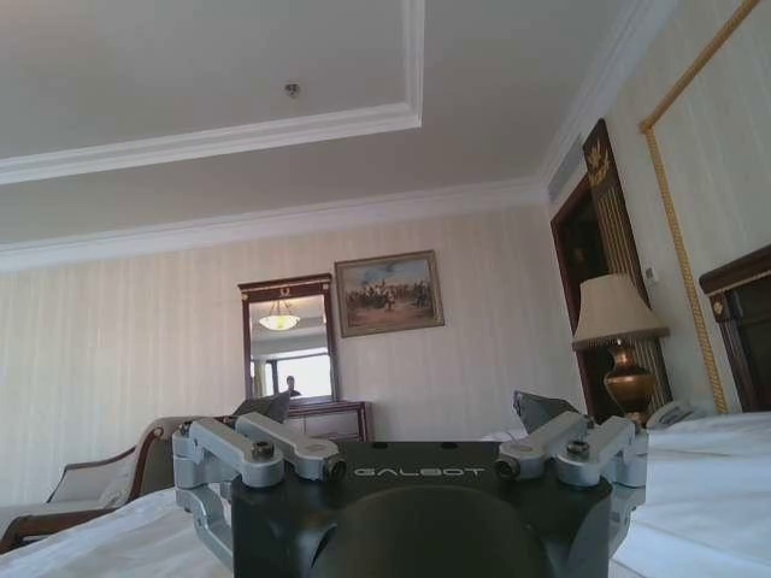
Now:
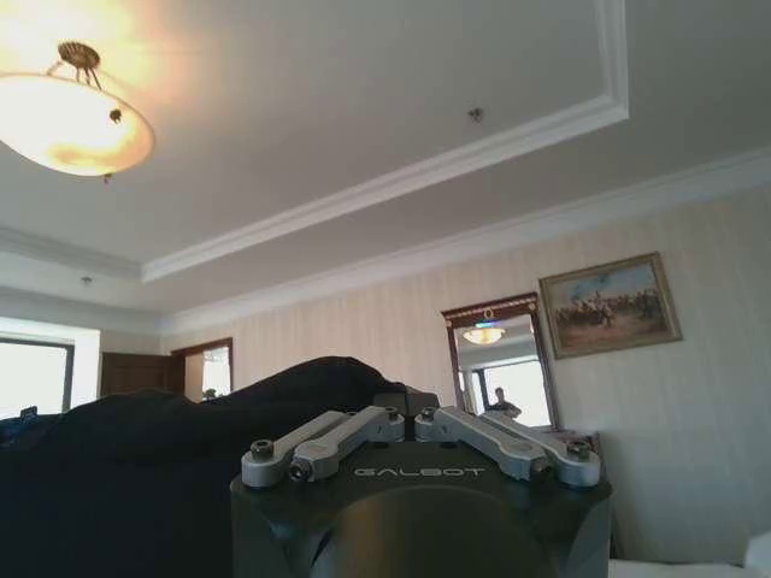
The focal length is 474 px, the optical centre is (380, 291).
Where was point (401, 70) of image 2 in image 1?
[223, 22]
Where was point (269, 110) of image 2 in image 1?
[61, 19]
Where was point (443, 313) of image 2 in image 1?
[240, 286]
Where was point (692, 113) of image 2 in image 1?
[466, 136]
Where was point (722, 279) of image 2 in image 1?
[476, 278]
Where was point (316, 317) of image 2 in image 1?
[94, 281]
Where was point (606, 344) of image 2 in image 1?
[386, 326]
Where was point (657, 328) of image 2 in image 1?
[426, 314]
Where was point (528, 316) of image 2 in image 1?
[321, 296]
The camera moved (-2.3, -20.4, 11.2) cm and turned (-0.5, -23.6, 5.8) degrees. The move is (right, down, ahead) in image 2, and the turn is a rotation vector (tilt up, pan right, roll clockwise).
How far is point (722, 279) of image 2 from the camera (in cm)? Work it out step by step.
Match in image 1: (476, 278)
Lens distortion: small
With the camera's turn undone = (476, 278) rotated by (0.5, 23.6, -5.8) degrees = (710, 248)
Parallax in y = 248 − 279 = -31 px
Pixels from centre = 248 − 291 = -43 px
Depth = (focal length × move down − pixels from centre × move ahead) / parallax = (474 × (-20.4) − (-43) × 11.2) / (-31) = (-9669.6 − (-481.6)) / (-31) = -9188 / (-31) = 296.4 cm
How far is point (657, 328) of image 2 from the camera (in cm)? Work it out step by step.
Match in image 1: (426, 314)
Lens distortion: small
With the camera's turn undone = (426, 314) rotated by (0.5, 23.6, -5.8) degrees = (646, 296)
Parallax in y = 296 − 328 = -32 px
Pixels from centre = 296 − 291 = 5 px
Depth = (focal length × move down − pixels from centre × move ahead) / parallax = (474 × (-20.4) − 5 × 11.2) / (-32) = (-9669.6 − 56) / (-32) = -9725.6 / (-32) = 303.9 cm
